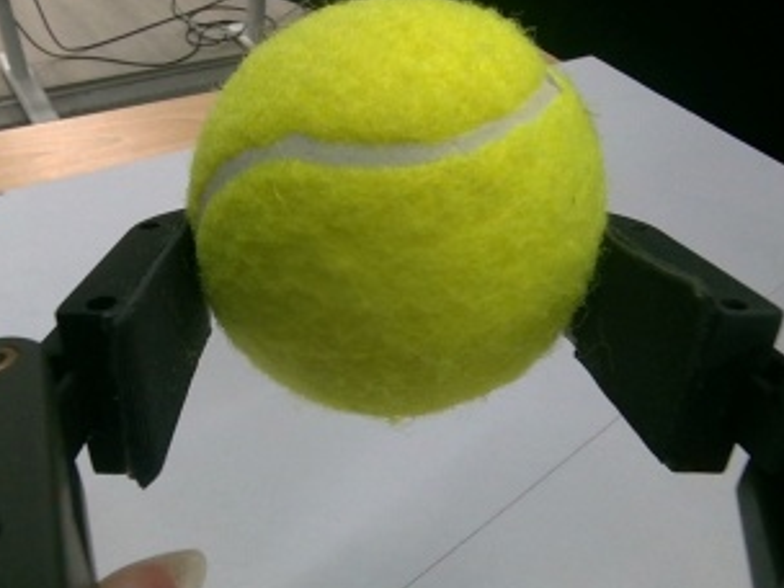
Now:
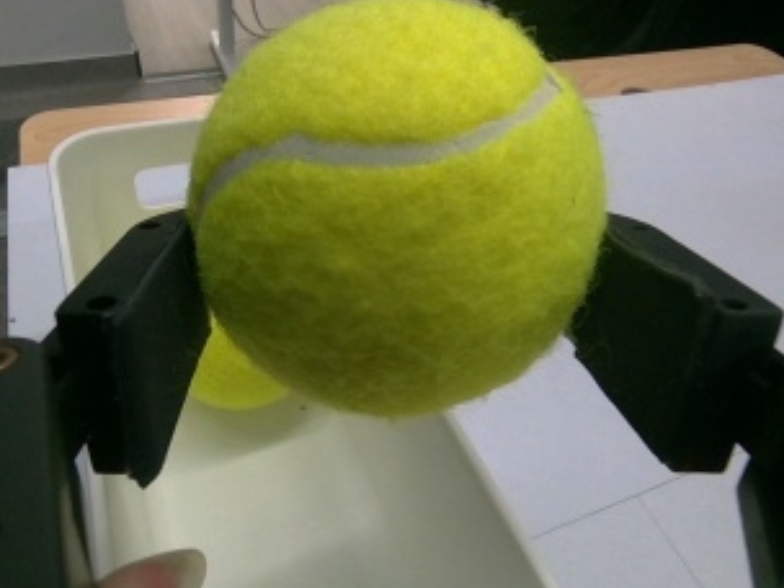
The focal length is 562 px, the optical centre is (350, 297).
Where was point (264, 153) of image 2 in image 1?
moved
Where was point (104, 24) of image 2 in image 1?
out of view
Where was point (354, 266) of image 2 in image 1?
moved
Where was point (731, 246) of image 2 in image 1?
hidden
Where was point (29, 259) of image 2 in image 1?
out of view
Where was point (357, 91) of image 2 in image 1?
moved
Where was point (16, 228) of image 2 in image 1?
out of view
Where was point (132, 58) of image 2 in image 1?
out of view
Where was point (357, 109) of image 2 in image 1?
moved
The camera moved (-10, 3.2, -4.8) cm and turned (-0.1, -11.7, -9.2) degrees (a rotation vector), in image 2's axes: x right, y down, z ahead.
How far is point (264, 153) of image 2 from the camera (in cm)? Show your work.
Match in image 1: it moved, so can't triangulate
Depth by eye ≈ 6.3 cm
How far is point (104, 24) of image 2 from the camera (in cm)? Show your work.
Match in image 1: out of view, so can't triangulate
Depth by eye ≈ 157.8 cm
